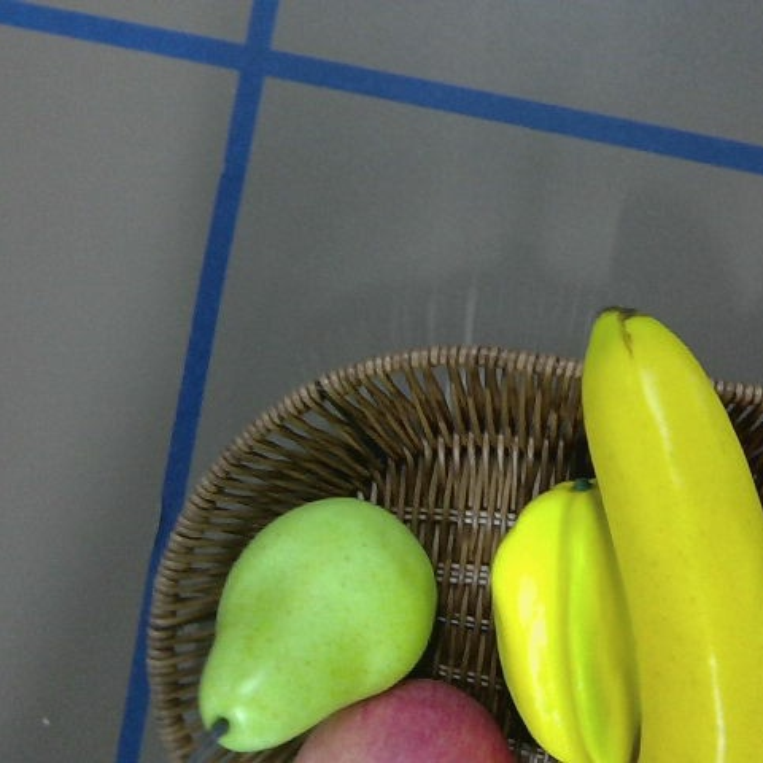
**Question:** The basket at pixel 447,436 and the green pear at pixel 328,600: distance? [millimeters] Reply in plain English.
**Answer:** From the basket at pixel 447,436 to the green pear at pixel 328,600 it is 77 mm.

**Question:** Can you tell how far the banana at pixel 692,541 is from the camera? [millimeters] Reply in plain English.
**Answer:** The z-distance from the camera to the banana at pixel 692,541 is 191 mm.

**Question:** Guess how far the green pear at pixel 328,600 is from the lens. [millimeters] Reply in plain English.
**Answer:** The distance between the lens and the green pear at pixel 328,600 is 224 mm.

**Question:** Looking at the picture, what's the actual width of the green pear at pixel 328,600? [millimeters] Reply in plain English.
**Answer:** The real width of the green pear at pixel 328,600 is roughly 76 mm.

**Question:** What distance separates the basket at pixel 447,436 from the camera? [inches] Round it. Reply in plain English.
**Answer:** The basket at pixel 447,436 has a depth from the camera of 11 in.

